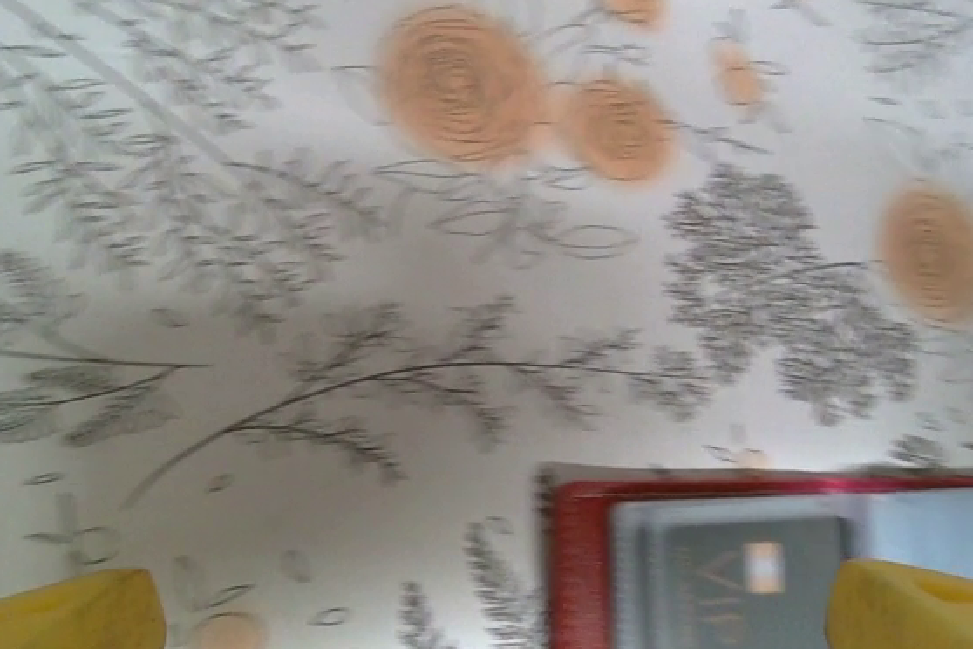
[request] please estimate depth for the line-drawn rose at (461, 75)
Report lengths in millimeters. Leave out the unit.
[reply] 160
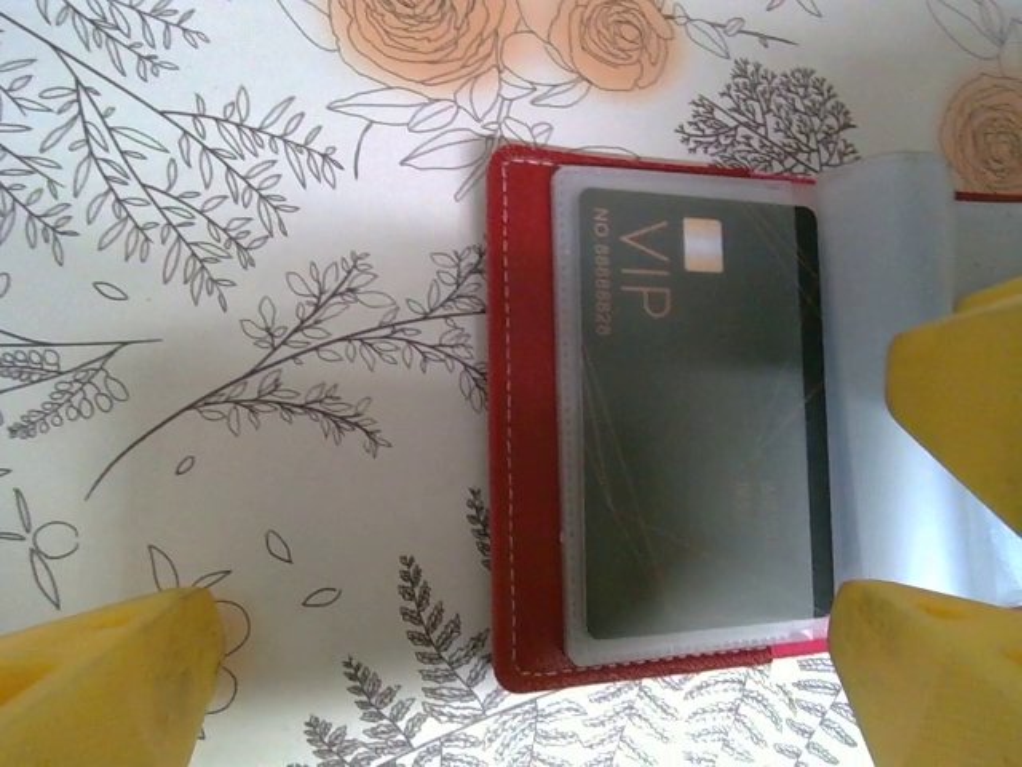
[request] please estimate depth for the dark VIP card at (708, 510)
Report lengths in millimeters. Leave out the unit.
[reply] 122
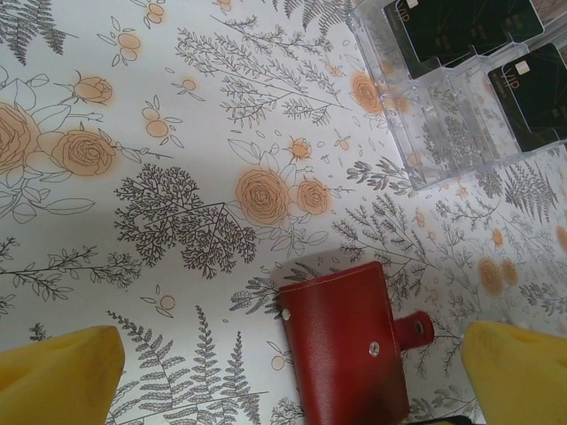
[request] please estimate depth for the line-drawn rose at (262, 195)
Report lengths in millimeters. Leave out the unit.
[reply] 232
